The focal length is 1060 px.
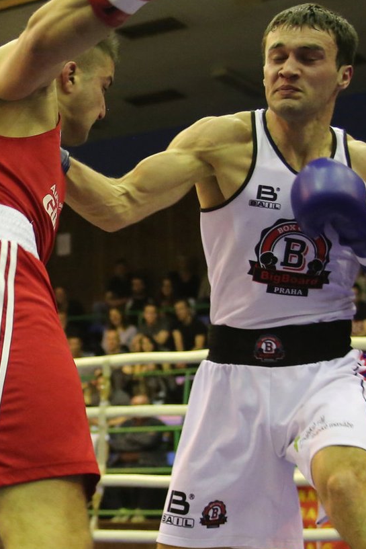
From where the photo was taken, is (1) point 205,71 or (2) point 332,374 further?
(1) point 205,71

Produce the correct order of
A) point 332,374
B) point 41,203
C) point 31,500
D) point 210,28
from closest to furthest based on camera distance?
point 31,500, point 41,203, point 332,374, point 210,28

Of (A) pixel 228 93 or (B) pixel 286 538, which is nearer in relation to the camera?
(B) pixel 286 538

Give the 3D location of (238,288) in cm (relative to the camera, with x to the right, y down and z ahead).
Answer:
(13, 3, 244)

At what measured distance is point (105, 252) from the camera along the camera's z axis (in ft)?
44.3

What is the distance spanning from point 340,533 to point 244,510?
33 cm

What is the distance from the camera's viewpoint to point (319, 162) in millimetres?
2118

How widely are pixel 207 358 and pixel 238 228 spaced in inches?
12.3

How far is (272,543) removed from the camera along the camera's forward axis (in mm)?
2298

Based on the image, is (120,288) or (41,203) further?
(120,288)

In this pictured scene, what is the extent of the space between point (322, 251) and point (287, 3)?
7.58 meters

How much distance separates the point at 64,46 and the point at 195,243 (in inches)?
445

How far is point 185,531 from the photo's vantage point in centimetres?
229

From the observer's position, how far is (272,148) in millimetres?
2474

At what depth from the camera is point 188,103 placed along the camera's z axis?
12324mm

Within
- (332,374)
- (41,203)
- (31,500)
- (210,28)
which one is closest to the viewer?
(31,500)

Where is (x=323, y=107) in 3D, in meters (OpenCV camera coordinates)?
(0.33, -0.39, 2.50)

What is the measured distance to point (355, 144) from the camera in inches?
100

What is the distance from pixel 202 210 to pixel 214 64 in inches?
351

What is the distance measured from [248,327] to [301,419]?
280mm

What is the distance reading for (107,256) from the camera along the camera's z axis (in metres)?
13.5

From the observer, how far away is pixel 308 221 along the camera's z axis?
211cm

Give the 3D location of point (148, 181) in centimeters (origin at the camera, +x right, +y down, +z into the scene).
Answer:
(-8, -21, 239)
